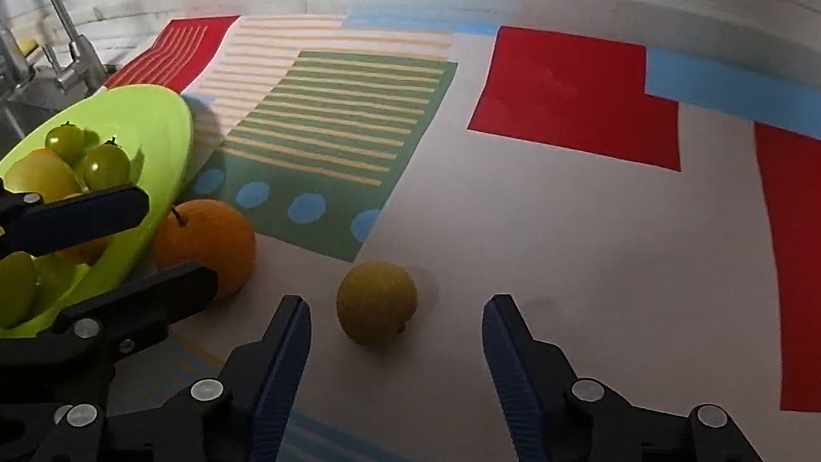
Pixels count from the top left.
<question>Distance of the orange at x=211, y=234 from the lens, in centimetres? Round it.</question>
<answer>15 centimetres</answer>
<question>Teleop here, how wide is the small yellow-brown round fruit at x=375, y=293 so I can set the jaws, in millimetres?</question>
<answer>25 millimetres</answer>
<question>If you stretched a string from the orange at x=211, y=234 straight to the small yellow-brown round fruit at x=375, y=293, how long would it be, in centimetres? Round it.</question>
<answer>6 centimetres</answer>
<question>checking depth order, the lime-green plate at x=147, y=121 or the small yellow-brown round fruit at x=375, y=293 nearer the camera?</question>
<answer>the small yellow-brown round fruit</answer>
